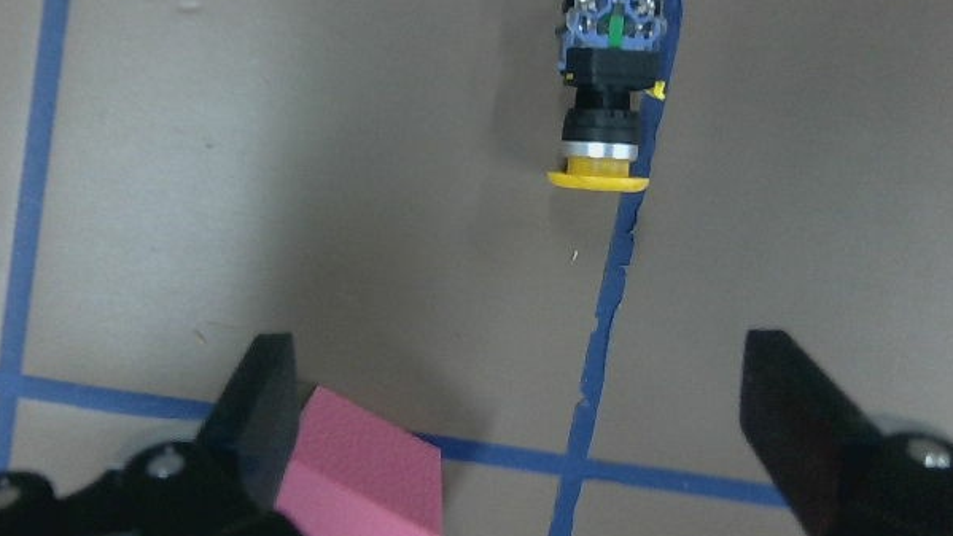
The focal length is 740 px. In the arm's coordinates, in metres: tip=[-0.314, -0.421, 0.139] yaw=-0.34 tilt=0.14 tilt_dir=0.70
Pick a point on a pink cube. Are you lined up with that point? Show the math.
Pink cube: at (363, 484)
Spot straight below the gripper: (474, 238)
Offset right in the picture ≈ -0.043 m
Offset up in the picture ≈ -0.077 m
Picture right, in the arm's axes = (cos(yaw), sin(yaw)) = (cos(-0.34), sin(-0.34)) = (0.943, -0.333)
Picture up, in the arm's axes = (-sin(yaw), cos(yaw)) = (0.333, 0.943)
Move = offset right × picture right + offset up × picture up = -0.043 × (0.943, -0.333) + (-0.077) × (0.333, 0.943) = (-0.066, -0.058) m
Target = tip + move = (-0.314, -0.421) + (-0.066, -0.058) = (-0.380, -0.479) m
Length of the move = √((-0.066)² + (-0.058)²) = 0.088 m
Lined up (within 0.02 m)? 0.088 ≥ 0.02, so no
